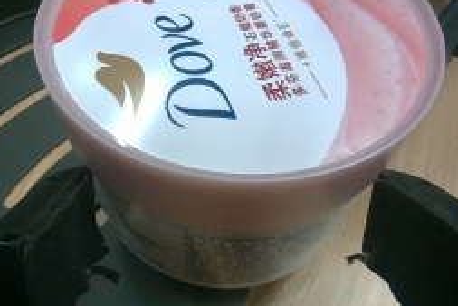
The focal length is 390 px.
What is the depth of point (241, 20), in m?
0.084
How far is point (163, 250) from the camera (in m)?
0.097
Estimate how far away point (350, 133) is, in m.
0.070
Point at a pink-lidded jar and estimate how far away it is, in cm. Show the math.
Pixel: (241, 75)
Edge pixels: (66, 124), (415, 124)
Size in pixels = 415 - 66 = 349 px
Actual size ≈ 6.4 cm
Distance from the camera = focal length × actual size / size in pixels = 390 × 6.4 / 349 = 7.2 cm
